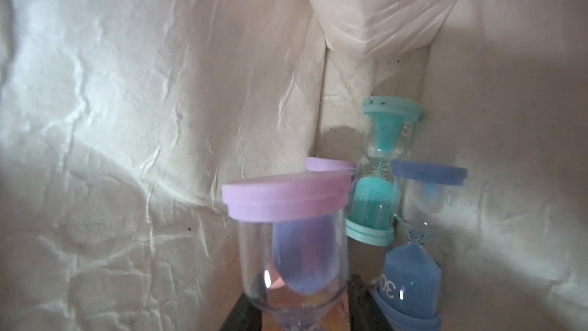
Q1. How far sideways must you move the gripper to be aligned with the hourglass located at (287,209)? Reply in plain English.
A1. 0.005 m left to line up with the hourglass located at (287,209).

